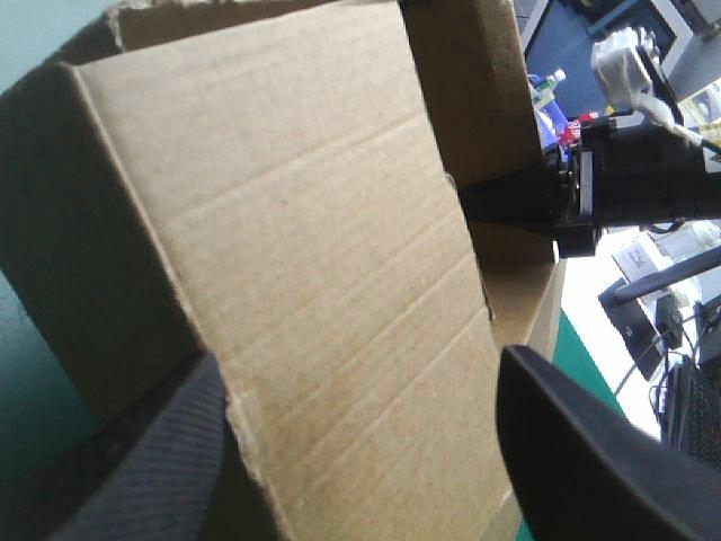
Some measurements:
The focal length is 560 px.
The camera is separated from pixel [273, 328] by 129 mm.
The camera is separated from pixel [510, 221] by 387 mm.
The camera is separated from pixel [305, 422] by 133 mm.
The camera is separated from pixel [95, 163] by 109 mm.
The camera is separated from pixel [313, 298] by 139 mm.
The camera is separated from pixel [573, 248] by 360 mm.
